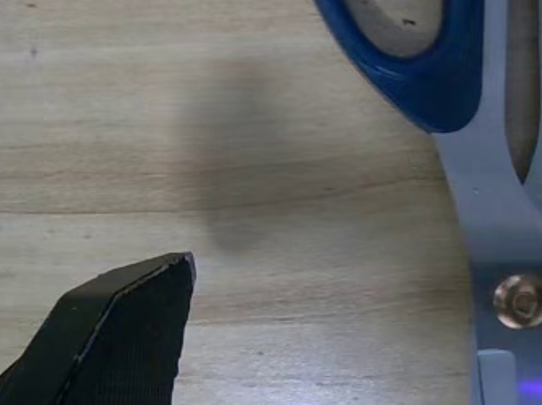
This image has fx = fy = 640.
Prompt: What is the true 3D distance from the pale wooden bench near (80, 20) to the spot at pixel (341, 55)?
Response: About 5.2 cm.

Prompt: How long would a straight line from the spot at pixel (81, 381) to the spot at pixel (158, 175) be?
Response: About 6.2 cm.

Prompt: Is the pale wooden bench near (80, 20) at less than 6 cm from the camera? (yes/no)
Response: No.

Prompt: camera to the spot at pixel (81, 381) distance pls
Response: About 6.9 cm.

